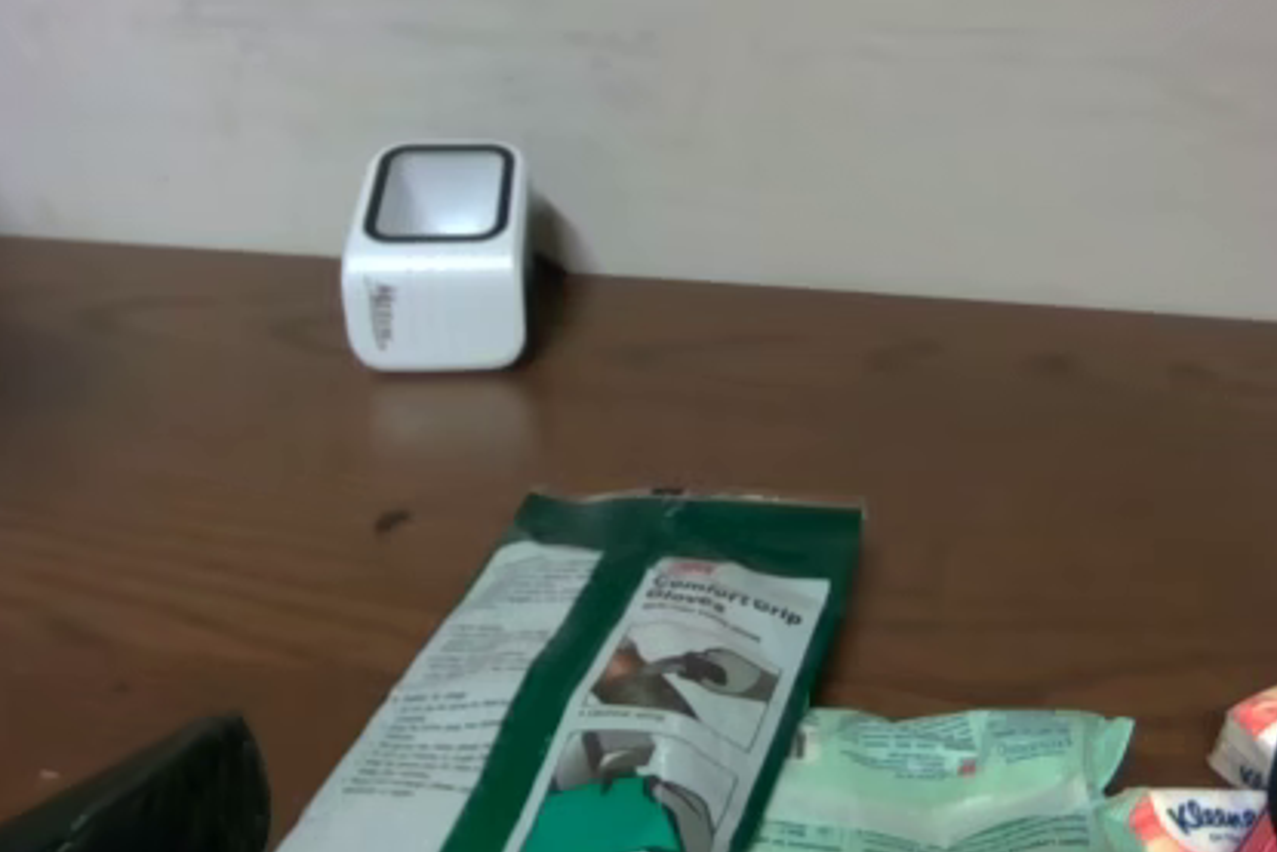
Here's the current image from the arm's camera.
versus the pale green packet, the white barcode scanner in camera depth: farther
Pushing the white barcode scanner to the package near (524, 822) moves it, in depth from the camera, closer
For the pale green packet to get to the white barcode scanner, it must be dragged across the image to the left.
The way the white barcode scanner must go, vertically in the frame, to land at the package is down.
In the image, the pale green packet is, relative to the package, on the right.
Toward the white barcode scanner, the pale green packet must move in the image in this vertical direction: up.
